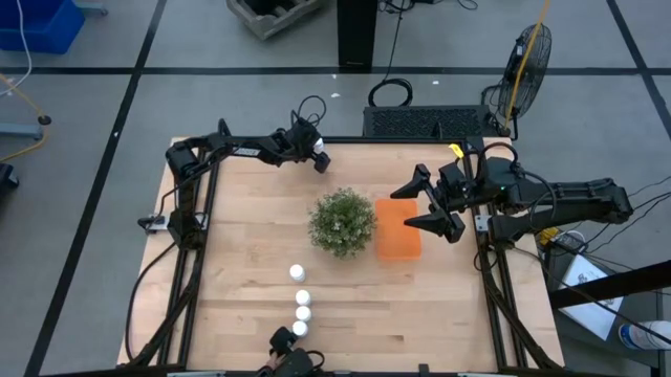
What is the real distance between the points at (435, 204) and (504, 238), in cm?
34.6
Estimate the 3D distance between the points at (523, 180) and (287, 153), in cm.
58.6
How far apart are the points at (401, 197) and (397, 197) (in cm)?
0.9
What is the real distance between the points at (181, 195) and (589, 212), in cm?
94.9
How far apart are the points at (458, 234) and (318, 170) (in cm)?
54.5
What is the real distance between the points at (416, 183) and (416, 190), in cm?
2.1
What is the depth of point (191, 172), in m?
0.732
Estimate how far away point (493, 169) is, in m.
0.609
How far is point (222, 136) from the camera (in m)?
0.790
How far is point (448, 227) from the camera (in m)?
0.632
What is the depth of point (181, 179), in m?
0.742
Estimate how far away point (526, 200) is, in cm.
67.7
